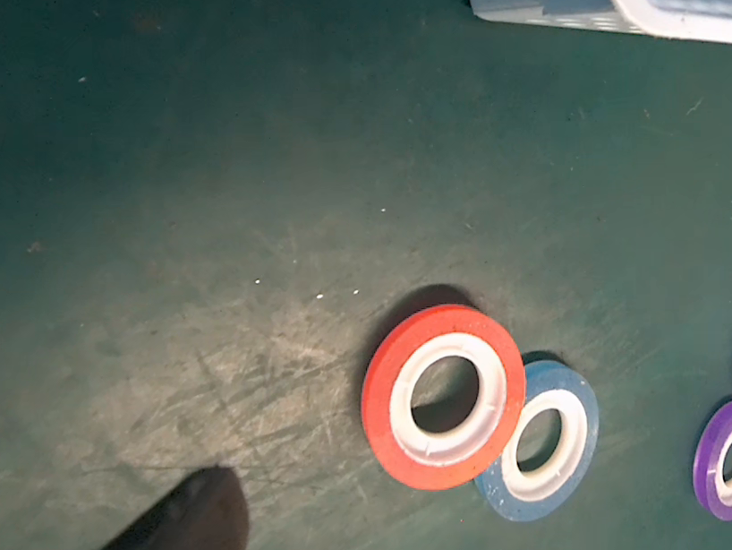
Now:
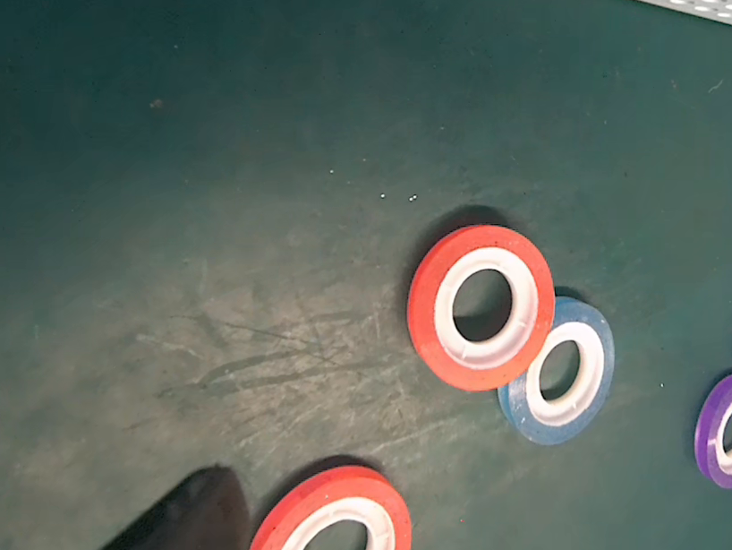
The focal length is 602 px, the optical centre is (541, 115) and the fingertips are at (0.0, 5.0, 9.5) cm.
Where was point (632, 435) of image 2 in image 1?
[624, 486]
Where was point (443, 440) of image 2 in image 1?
[415, 534]
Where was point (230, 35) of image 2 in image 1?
[116, 154]
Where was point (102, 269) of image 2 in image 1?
out of view
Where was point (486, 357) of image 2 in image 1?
[453, 450]
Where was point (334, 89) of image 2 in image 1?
[248, 191]
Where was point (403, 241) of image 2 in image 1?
[350, 339]
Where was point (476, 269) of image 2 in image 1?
[434, 359]
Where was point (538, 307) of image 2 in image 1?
[507, 388]
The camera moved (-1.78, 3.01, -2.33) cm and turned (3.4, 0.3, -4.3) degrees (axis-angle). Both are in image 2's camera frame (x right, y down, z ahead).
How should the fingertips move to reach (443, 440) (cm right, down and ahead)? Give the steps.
Match in image 1: (415, 534)
Lens distortion: small
With the camera's turn undone = (415, 534) rotated by (-3.4, -0.3, 4.3) degrees = (372, 578)
Parallax in y = 578 - 440 = 138 px
Pixels from centre = 578 - 115 = 463 px
Depth = (focal length * move down - pixels from centre * move ahead) / parallax = (602 * 3.01 - 463 * (-2.33)) / 138 = (1812.02 - (-1078.79)) / 138 = 2890.81 / 138 = 20.9 cm
Right of the camera ~ -3.4 cm
Down from the camera ~ 10.5 cm
From the fingertips = (right, down, depth) - fingertips = (-3.4, 10.5, 20.9) - (0.0, 5.0, 9.5) = (-3.4, 5.5, 11.4) cm
If I closed now, would that point be between the fingertips? no
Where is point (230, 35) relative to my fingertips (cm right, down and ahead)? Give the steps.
Match in image 1: (116, 154)
Lens distortion: small
With the camera's turn undone = (116, 154) rotated by (-3.4, -0.3, 4.3) degrees = (106, 158)
Parallax in x = 106 - 230 = -124 px
Pixels from centre = 106 - 541 = -435 px
Depth = (focal length * move right - pixels from centre * move ahead) / parallax = (602 * (-1.78) - (-435) * (-2.33)) / (-124) = (-1071.56 - 1013.55) / (-124) = -2085.11 / (-124) = 16.8 cm
Right of the camera = (x - centre x) * depth / focal length = (230 - 541) * 16.8 / 602 = -8.7 cm
Down from the camera = (y - centre y) * depth / focal length = (35 - 115) * 16.8 / 602 = -2.2 cm
From the fingertips = (right, down, depth) - fingertips = (-8.7, -2.2, 16.8) - (0.0, 5.0, 9.5) = (-8.7, -7.2, 7.3) cm
If I closed now, would that point be between the fingertips? no
